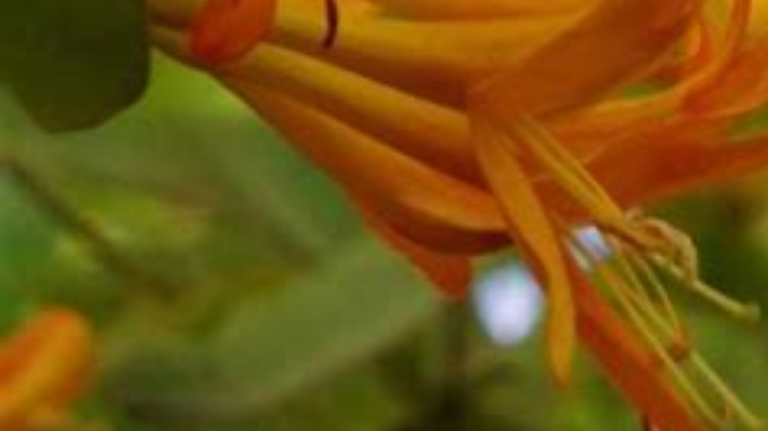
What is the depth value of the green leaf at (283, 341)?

30.0 centimeters.

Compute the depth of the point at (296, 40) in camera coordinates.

23.7 centimeters.

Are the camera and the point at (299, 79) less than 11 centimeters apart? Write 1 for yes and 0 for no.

0

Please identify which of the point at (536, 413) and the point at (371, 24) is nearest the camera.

The point at (371, 24).

